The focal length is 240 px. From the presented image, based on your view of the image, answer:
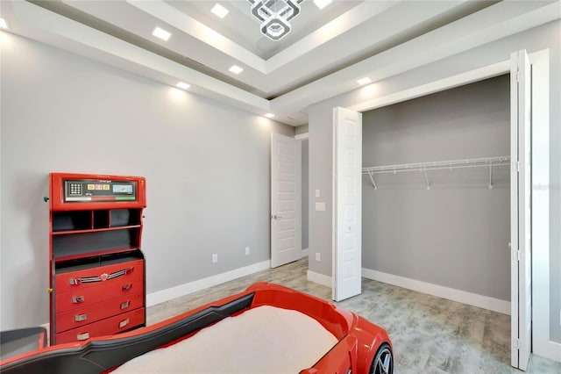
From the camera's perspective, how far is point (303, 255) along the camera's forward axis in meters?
5.27

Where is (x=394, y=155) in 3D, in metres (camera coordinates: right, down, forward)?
(1.70, -0.46, 3.58)

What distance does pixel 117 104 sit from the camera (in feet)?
8.96

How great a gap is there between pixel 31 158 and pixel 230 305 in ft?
7.61

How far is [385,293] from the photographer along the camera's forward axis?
10.6 feet

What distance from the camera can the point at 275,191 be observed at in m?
4.39

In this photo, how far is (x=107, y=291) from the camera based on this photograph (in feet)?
6.76

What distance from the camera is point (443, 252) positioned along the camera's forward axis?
3127mm

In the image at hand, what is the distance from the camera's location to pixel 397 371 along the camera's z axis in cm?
183

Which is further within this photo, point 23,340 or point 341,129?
point 341,129

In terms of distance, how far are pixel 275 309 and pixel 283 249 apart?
296 cm

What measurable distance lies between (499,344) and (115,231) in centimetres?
376

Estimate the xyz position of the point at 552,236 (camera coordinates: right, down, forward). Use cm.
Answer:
(226, 41, 201)

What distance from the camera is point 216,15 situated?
2.34 meters

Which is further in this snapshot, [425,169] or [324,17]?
[425,169]

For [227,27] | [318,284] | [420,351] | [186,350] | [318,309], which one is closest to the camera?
[186,350]

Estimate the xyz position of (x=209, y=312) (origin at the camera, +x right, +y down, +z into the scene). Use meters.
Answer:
(-0.45, 0.79, 1.52)

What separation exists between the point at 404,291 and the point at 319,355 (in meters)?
2.61

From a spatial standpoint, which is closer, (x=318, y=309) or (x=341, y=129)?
(x=318, y=309)

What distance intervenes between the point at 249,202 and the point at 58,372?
124 inches

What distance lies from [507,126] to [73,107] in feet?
15.2

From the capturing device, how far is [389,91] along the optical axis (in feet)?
9.75

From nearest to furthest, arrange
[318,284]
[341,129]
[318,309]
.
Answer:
[318,309], [341,129], [318,284]
